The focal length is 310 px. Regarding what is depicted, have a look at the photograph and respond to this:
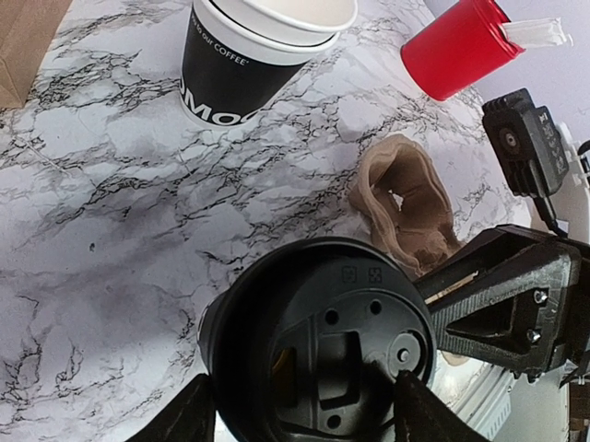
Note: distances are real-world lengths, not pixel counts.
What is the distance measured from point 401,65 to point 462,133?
0.14m

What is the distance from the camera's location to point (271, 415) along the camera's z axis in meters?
0.08

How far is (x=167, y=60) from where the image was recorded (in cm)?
21.5

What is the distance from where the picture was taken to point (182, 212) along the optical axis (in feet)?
0.65

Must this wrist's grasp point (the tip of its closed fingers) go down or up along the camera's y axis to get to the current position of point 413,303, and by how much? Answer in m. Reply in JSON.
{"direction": "up", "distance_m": 0.026}

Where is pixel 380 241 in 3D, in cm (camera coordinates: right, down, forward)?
(6.9, 1.3, 26.4)

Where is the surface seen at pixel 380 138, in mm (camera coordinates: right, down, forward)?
(84, -93, 311)

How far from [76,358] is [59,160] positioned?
12.7cm

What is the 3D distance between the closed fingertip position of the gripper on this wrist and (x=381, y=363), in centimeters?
2.7

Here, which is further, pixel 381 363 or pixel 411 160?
pixel 411 160

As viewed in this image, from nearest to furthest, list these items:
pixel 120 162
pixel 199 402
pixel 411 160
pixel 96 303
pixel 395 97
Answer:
pixel 199 402, pixel 96 303, pixel 120 162, pixel 411 160, pixel 395 97

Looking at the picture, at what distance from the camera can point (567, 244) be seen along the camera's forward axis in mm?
125

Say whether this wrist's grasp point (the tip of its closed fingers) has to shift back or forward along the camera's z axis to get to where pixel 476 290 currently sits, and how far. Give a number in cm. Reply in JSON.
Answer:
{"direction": "forward", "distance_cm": 2.9}

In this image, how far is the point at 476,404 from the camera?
1.002ft

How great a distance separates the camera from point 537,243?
131mm

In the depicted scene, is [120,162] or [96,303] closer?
[96,303]

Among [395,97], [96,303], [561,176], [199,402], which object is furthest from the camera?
[395,97]

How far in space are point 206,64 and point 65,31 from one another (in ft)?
0.53

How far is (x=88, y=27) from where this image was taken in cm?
18.4

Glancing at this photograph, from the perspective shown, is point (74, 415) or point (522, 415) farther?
point (522, 415)

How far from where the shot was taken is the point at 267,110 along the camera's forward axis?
25.0 centimetres

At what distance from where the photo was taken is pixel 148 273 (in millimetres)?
178

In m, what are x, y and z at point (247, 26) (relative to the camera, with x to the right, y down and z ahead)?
(-0.024, -0.091, 0.120)

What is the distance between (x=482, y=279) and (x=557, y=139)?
79 mm

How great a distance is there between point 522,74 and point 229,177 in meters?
0.63

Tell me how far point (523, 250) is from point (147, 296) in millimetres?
216

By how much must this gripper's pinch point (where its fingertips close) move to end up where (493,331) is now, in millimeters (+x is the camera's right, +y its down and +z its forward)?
(98, 1, 40)
